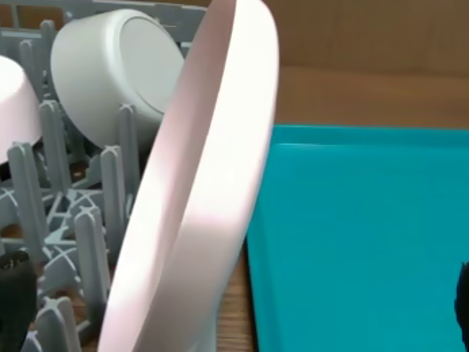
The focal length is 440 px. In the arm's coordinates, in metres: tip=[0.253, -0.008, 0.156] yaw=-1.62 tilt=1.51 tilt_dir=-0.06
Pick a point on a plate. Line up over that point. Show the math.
Plate: pixel (201, 173)
Spot straight below the gripper: below the picture
Gap right in the picture ~ -0.012 m
Gap up in the picture ~ 0.029 m
Picture right, in the arm's axes = (cos(yaw), sin(yaw)) = (cos(-1.62), sin(-1.62)) = (-0.049, -0.999)
Picture up, in the arm's axes = (-sin(yaw), cos(yaw)) = (0.999, -0.049)
Move = gap right * picture right + gap up * picture up = -0.012 * (-0.049, -0.999) + 0.029 * (0.999, -0.049) = (0.030, 0.011) m
Target = tip + move = (0.253, -0.008) + (0.030, 0.011) = (0.283, 0.003) m
Length of the move = sqrt(0.030**2 + 0.011**2) = 0.032 m
Lined up before moving (within 0.02 m)? 0.032 >= 0.02, so no
